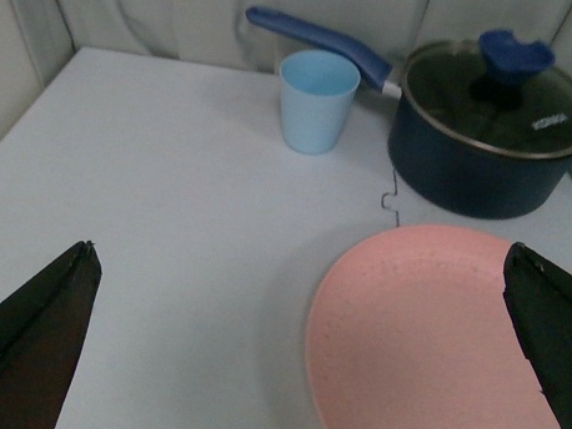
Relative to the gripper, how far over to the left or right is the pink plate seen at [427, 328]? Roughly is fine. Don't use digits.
Right five inches.
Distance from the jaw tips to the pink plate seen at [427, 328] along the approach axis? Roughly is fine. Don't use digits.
Seven inches.
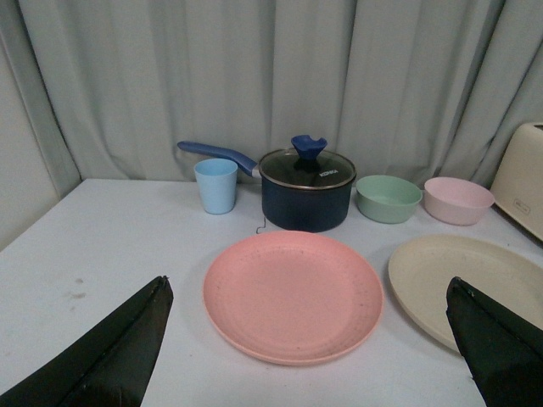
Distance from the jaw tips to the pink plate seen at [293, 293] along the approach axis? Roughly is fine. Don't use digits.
Ten inches.
